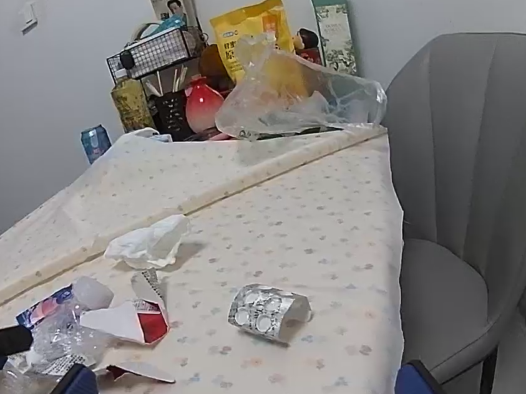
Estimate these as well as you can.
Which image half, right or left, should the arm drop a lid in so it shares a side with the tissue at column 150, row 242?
Left

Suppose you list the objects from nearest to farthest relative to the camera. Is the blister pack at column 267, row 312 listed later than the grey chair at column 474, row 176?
No

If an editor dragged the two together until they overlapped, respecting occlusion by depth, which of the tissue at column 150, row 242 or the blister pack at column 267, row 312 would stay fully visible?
The blister pack

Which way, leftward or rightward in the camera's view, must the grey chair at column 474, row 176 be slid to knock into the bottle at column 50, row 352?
Leftward

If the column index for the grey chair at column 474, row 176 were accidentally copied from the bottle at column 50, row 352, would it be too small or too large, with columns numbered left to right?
Too small

